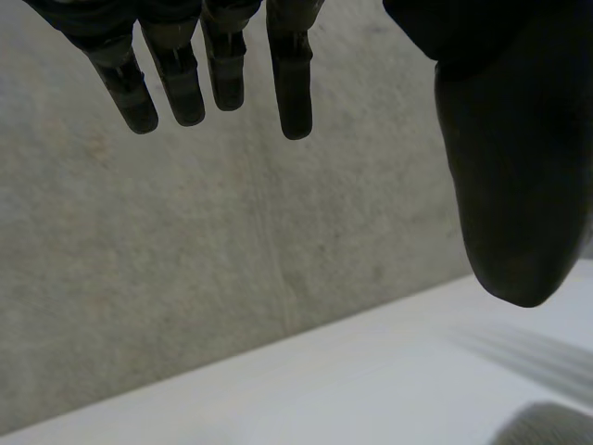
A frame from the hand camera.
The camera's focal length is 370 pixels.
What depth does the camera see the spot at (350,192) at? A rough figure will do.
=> ~73cm.
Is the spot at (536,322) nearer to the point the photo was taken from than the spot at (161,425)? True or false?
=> False.
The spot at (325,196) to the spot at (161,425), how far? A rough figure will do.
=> ~47cm.
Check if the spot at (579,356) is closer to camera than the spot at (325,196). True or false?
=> True.
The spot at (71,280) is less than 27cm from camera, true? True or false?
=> False.
